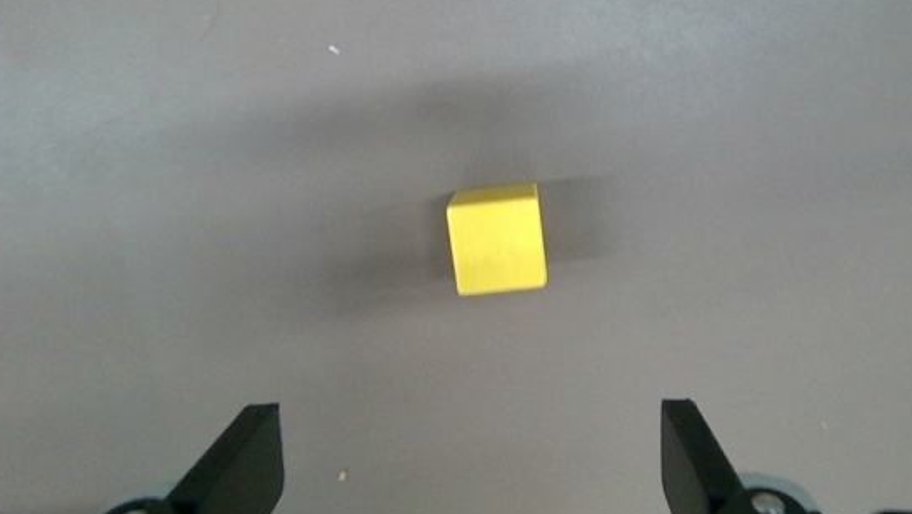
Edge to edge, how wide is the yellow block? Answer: 50 millimeters
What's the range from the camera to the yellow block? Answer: 345 millimeters
